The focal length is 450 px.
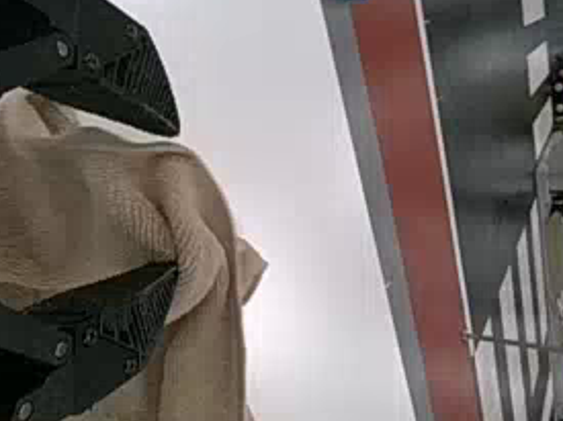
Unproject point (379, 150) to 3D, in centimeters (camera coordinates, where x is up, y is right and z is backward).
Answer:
(32.0, 52.1, -228.9)

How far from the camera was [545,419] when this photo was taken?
237.52 inches

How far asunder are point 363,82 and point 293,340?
1937mm

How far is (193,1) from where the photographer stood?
35.1cm

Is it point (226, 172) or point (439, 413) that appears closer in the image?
point (226, 172)

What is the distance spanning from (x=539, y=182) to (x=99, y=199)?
689.9 cm

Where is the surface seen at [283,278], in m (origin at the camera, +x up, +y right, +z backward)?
(-0.065, 0.003, -0.430)

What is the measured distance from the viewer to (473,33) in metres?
3.680

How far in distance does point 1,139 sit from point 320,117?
30.5 cm

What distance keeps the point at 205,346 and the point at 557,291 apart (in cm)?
812.7

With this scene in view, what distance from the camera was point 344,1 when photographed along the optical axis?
6.722ft

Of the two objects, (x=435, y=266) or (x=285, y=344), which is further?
(x=435, y=266)

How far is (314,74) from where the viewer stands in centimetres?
47.0

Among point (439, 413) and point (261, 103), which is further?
point (439, 413)

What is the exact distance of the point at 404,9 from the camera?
8.390 ft

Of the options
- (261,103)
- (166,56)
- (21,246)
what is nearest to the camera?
(21,246)

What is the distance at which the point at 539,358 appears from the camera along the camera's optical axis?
5.770m

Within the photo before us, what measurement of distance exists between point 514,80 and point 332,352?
554.2cm

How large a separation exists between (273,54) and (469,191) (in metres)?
3.460

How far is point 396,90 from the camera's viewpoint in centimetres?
246.4

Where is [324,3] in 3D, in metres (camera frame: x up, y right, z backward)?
(0.918, 0.191, -1.916)

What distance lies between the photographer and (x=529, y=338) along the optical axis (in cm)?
533.2

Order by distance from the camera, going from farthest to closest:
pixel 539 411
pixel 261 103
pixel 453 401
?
1. pixel 539 411
2. pixel 453 401
3. pixel 261 103
